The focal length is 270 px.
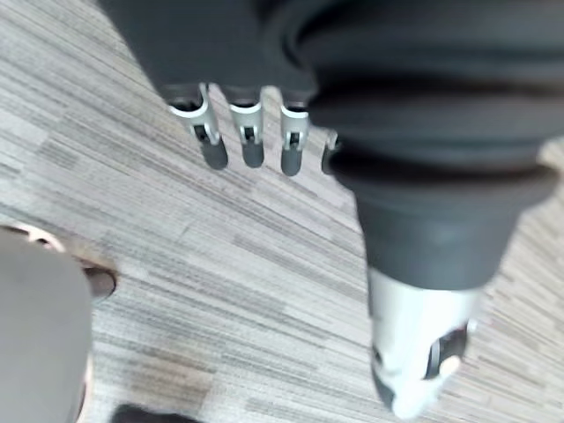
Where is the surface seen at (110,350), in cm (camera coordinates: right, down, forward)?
(-35.5, 25.8, 53.2)

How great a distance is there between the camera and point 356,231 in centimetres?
77.8

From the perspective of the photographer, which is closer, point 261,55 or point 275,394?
point 261,55

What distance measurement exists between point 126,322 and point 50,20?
0.651 meters

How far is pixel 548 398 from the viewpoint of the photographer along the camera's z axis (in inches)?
41.12

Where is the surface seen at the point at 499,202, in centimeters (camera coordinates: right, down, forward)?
(5.4, -0.5, 6.8)

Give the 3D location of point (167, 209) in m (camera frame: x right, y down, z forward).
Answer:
(-0.269, -0.026, 0.595)

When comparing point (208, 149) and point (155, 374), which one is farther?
point (155, 374)

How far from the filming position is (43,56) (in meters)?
0.538

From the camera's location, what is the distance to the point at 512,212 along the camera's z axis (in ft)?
0.235

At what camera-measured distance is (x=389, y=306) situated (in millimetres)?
105

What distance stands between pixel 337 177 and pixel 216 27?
54mm

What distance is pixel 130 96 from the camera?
0.589 metres

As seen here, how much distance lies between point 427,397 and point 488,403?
1.135 meters

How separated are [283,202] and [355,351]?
45.8 cm

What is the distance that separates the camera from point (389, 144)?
0.070 meters

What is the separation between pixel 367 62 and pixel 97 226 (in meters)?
0.634

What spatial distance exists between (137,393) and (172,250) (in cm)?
29.2

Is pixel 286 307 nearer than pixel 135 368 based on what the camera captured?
No

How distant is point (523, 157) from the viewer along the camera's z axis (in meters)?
0.064

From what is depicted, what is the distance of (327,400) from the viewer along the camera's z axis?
2.289ft

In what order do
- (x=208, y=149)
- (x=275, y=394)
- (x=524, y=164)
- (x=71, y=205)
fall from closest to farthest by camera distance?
(x=524, y=164) → (x=208, y=149) → (x=71, y=205) → (x=275, y=394)

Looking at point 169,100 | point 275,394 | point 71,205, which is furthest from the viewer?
point 275,394
